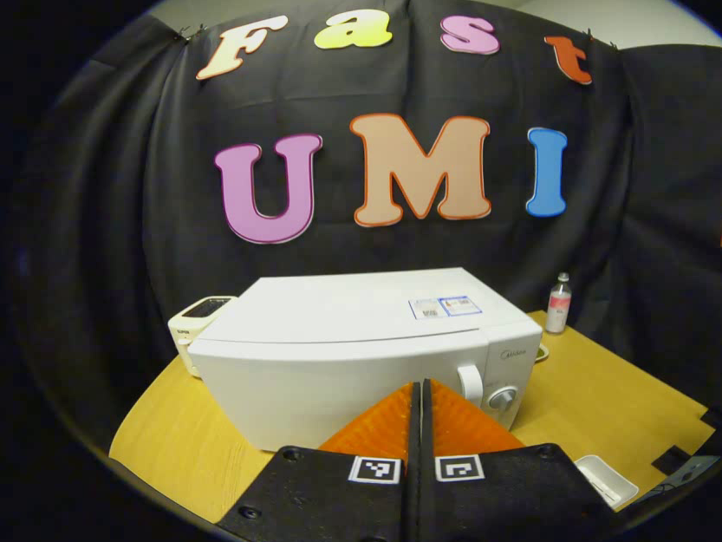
Which has the larger depth value, the wooden table at x=597, y=385 or the microwave at x=354, y=350? Use a full sentence.
Answer: Checking the wooden table at x=597, y=385 against the microwave at x=354, y=350, the farther from the camera turns out to be the wooden table.
Which has the larger depth value, the spot at x=562, y=80 or the handle at x=471, y=384? Use a full sentence.
Answer: Checking the spot at x=562, y=80 against the handle at x=471, y=384, the farther from the camera turns out to be the spot at x=562, y=80.
Which has the larger depth value, the spot at x=337, y=342 or the spot at x=575, y=208? Use a full sentence.
Answer: Checking the spot at x=337, y=342 against the spot at x=575, y=208, the farther from the camera turns out to be the spot at x=575, y=208.
Which has the larger depth value, the spot at x=536, y=114 or the spot at x=215, y=346? Use a full sentence.
Answer: Checking the spot at x=536, y=114 against the spot at x=215, y=346, the farther from the camera turns out to be the spot at x=536, y=114.
Which has the larger depth value, the spot at x=517, y=387 or the spot at x=467, y=231? Use a full sentence.
Answer: Checking the spot at x=517, y=387 against the spot at x=467, y=231, the farther from the camera turns out to be the spot at x=467, y=231.
Estimate the distance that separates the microwave at x=354, y=350 and the spot at x=536, y=114. No need to be exact. Use a full sentence.
Answer: The real-world distance between the microwave at x=354, y=350 and the spot at x=536, y=114 is approximately 0.80 metres.
In three-dimensional space, how far apart are the wooden table at x=597, y=385 and the handle at x=471, y=384? No need to be exact. Use a full sentence.
Answer: The 3D distance between the wooden table at x=597, y=385 and the handle at x=471, y=384 comes to 0.38 metres.
